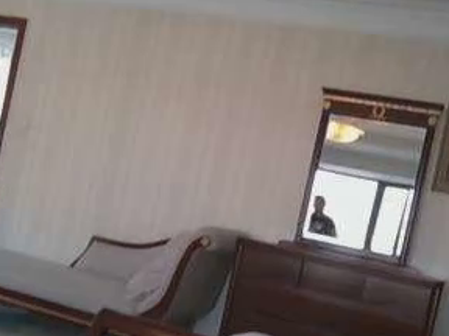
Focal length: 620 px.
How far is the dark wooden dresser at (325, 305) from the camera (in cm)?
330.0
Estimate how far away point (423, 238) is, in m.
3.57
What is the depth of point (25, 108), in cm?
431.3
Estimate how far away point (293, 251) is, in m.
3.32
